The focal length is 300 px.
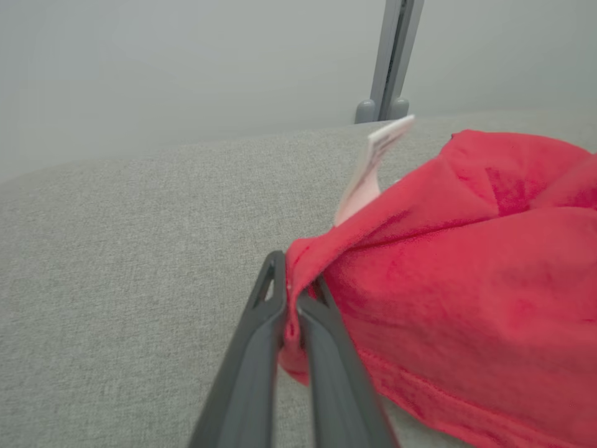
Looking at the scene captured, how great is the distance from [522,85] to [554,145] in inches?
23.84

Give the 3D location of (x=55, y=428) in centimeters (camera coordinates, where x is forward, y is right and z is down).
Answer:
(13.9, -11.9, 10.0)

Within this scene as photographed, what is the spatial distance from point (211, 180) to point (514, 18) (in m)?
0.666

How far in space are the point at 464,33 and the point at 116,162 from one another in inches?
25.24

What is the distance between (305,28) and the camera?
1.765 ft

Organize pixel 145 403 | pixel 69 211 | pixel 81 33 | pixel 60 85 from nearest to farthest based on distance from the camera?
pixel 145 403 → pixel 69 211 → pixel 81 33 → pixel 60 85

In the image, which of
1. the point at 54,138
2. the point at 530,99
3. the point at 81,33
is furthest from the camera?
the point at 530,99

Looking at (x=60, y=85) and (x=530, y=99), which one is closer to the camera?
(x=60, y=85)

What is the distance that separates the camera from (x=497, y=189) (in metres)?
0.196

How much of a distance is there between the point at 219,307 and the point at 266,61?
1.702 feet

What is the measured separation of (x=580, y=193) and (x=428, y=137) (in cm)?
16.3

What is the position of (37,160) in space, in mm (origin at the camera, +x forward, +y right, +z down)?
(621, -541, -132)

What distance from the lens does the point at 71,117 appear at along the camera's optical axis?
0.574 m

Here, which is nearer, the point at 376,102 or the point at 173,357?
the point at 173,357

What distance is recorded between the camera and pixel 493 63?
63.1cm

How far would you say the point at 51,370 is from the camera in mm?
159

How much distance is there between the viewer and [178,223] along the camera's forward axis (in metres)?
0.233

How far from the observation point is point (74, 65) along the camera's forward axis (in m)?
0.514

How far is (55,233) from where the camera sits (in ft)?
0.775

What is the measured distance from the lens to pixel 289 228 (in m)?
0.223

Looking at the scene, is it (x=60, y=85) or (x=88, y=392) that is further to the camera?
(x=60, y=85)

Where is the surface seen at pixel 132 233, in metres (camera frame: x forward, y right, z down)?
(0.228, -0.125, 0.007)

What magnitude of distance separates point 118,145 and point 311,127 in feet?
1.328
